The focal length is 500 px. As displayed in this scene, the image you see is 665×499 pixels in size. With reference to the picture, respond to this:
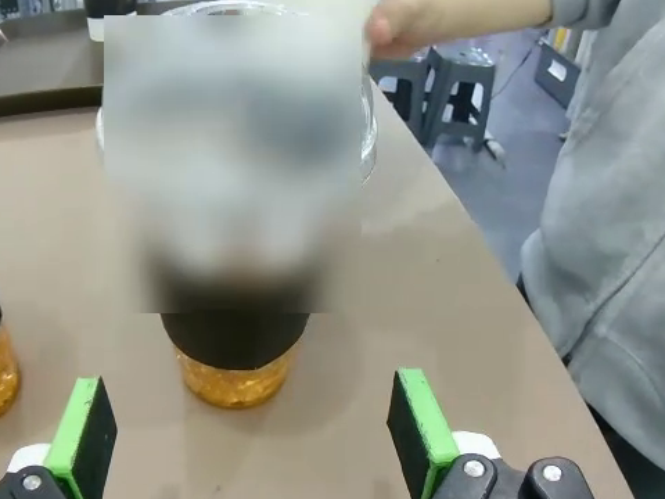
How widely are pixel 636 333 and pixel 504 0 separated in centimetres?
26.6

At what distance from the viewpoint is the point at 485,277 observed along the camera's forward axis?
330 mm

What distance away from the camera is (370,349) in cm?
27.5

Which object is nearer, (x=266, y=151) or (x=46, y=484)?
(x=46, y=484)

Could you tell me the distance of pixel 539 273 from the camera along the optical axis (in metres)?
0.431

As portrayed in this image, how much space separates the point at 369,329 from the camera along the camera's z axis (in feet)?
0.936

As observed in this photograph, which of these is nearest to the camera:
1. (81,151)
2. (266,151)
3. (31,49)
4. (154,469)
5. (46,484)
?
(46,484)

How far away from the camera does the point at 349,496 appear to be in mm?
210

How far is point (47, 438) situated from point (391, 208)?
277 mm

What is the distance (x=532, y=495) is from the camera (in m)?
0.082

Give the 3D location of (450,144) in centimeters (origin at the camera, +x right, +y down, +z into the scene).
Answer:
(56.5, -49.1, 230.4)

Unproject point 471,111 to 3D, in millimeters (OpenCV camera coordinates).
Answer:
(693, -673, 2351)

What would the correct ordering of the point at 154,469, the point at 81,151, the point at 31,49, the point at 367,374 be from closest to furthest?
the point at 154,469
the point at 367,374
the point at 81,151
the point at 31,49

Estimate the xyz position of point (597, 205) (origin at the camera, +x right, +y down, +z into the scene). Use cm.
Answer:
(19.5, -3.0, 33.2)

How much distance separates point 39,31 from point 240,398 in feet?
2.048

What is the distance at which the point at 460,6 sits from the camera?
338 mm

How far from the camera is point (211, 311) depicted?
170 mm

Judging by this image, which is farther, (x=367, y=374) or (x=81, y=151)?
(x=81, y=151)

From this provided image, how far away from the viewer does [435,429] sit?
10.3 centimetres

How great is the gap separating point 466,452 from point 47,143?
423 millimetres

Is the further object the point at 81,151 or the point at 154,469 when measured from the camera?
the point at 81,151

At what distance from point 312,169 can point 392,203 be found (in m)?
0.253

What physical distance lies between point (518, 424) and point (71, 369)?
0.788ft
